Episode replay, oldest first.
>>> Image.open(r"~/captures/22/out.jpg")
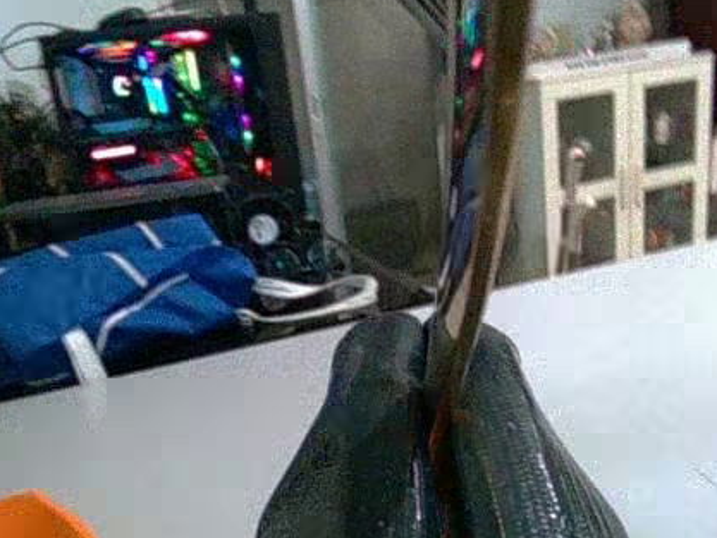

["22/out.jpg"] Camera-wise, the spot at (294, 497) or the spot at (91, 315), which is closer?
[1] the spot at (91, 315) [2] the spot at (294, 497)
[2]
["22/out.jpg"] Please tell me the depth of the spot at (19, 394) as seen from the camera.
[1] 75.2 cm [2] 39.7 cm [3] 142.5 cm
[1]
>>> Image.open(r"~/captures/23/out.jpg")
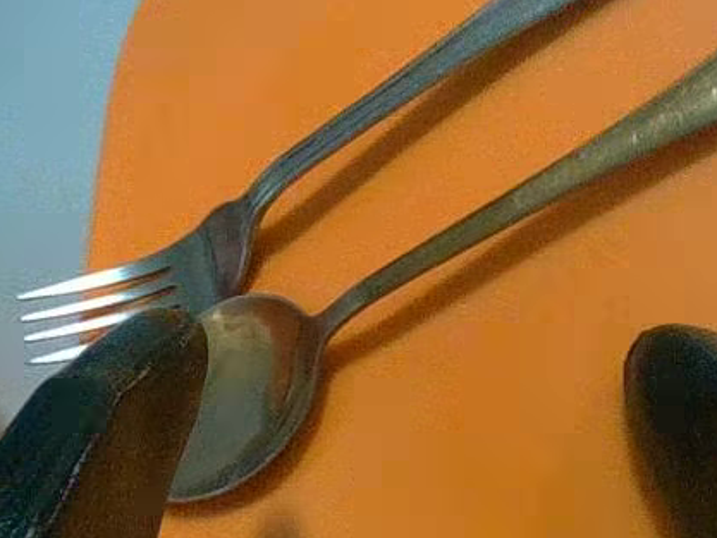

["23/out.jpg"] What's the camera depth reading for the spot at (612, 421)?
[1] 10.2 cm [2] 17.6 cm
[1]
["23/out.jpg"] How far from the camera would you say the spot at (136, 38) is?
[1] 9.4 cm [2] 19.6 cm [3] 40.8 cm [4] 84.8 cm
[2]
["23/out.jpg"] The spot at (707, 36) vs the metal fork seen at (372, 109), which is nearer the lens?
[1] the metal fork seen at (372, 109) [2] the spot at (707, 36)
[2]
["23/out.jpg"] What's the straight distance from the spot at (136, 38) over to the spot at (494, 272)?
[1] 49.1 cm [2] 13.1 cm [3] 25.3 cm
[2]
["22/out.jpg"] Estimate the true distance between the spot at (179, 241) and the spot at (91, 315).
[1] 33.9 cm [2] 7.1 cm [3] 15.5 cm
[3]
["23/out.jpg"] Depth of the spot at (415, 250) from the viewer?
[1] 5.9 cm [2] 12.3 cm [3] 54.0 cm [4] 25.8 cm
[2]
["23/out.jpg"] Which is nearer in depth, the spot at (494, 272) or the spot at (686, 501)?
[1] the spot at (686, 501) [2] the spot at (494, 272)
[1]
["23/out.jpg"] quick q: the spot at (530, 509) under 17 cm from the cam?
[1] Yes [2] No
[1]
